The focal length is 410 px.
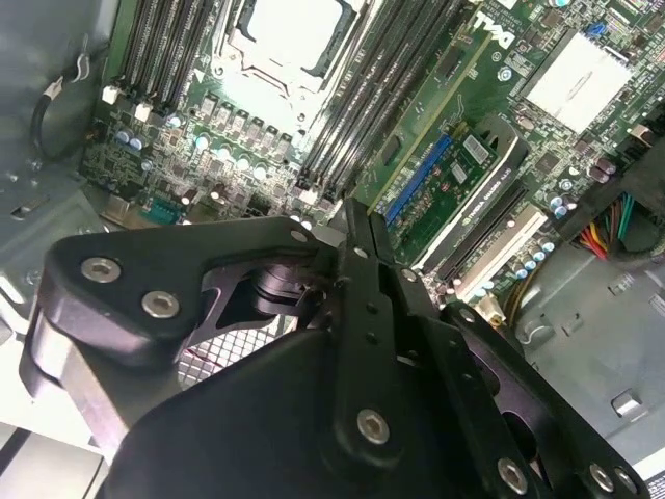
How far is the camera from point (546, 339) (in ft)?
0.916

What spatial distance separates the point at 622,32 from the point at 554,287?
0.162 m

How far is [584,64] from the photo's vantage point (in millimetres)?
227

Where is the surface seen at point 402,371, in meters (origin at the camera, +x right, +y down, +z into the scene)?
(0.016, 0.029, 0.094)

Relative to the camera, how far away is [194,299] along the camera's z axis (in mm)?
78

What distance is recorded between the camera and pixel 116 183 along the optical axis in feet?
0.939

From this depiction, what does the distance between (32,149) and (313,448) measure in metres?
0.236

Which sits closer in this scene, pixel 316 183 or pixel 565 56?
pixel 565 56

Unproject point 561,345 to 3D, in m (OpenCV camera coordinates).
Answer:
(0.150, 0.065, 0.266)

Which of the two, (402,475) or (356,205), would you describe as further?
(356,205)

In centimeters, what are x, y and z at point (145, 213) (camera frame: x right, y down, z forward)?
(-13.1, -2.3, 29.0)

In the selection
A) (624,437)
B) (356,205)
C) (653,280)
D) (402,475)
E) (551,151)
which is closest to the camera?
(402,475)

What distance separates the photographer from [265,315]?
0.112 metres

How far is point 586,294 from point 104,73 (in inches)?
13.19

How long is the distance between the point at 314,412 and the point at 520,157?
0.577 ft

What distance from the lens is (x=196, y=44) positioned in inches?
9.38

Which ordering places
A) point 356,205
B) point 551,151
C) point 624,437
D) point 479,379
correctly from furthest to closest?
1. point 551,151
2. point 624,437
3. point 356,205
4. point 479,379

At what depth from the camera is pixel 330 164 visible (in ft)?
0.899

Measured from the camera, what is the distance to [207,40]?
23.9cm

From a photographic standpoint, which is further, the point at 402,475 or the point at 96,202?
the point at 96,202

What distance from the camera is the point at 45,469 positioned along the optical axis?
133.3 centimetres

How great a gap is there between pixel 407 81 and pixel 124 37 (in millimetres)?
169

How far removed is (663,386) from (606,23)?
19.5 centimetres
